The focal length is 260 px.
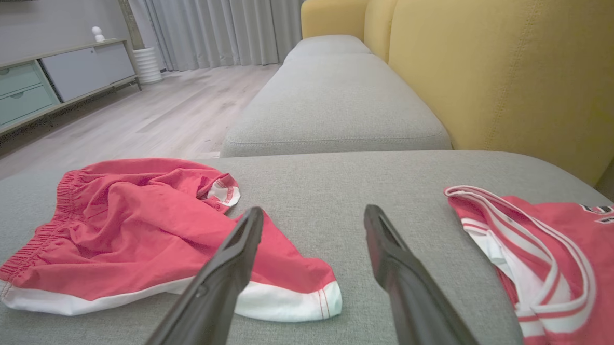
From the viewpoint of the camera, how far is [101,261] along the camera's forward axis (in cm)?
24.1

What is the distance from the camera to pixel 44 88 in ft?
5.856

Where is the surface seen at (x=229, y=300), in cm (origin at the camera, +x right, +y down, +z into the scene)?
(-2.2, 3.7, 7.1)

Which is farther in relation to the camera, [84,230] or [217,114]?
[217,114]

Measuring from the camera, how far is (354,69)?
1.034 m

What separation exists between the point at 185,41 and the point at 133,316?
13.162ft

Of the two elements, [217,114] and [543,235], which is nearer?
[543,235]

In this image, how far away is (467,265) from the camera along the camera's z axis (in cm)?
21.9

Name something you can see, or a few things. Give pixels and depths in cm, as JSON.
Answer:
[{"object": "yellow backrest", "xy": [496, 74], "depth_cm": 48.3}]

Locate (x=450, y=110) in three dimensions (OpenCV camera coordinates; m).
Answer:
(0.352, -0.151, 0.632)

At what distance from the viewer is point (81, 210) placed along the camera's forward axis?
29.1 centimetres

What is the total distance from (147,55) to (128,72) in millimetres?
422

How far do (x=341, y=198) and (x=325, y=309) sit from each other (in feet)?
0.478

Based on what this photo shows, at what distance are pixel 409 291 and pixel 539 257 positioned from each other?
192mm

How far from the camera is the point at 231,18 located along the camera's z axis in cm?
332.2

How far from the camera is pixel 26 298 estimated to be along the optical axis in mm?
206

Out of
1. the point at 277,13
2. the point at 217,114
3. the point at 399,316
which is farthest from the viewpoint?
the point at 277,13

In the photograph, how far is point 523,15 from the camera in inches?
16.70
